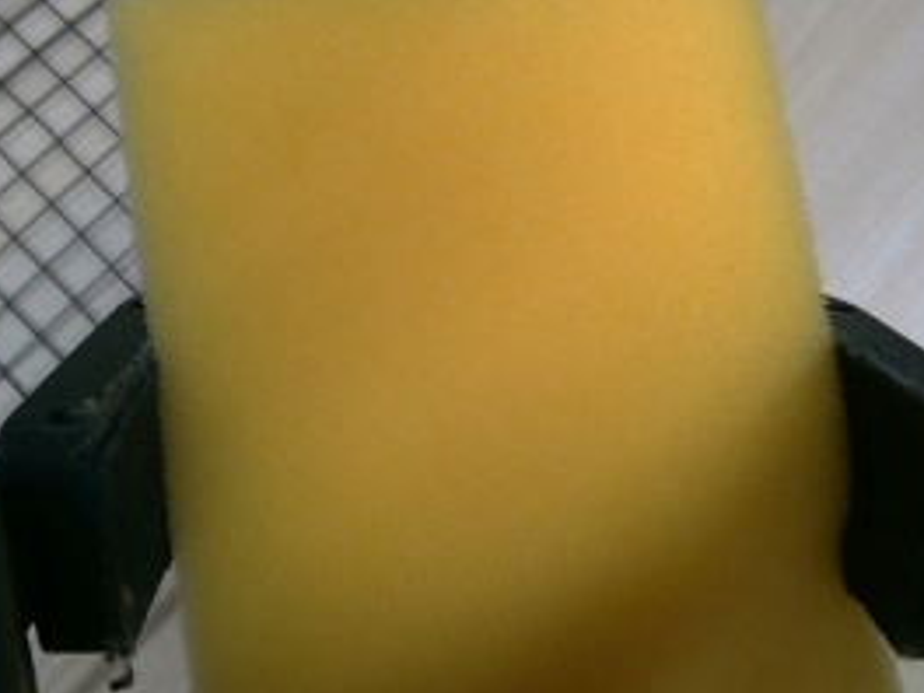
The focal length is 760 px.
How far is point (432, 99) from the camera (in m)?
0.076
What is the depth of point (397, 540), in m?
0.074
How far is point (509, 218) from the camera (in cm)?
7.6
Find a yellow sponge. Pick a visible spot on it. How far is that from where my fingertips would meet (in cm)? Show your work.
Where the fingertips would meet: pixel (482, 320), depth ≈ 11.2 cm
Yellow sponge: pixel (509, 446), depth ≈ 7.5 cm
Forward = object depth - fingertip depth = 7.5 - 11.2 = -3.7 cm
Right of the fingertips ≈ -0.1 cm
Down from the fingertips ≈ 1.0 cm
Total distance = sqrt(forward^2 + right^2 + down^2) = sqrt((-3.7)^2 + (-0.1)^2 + 1.0^2) = 3.8 cm
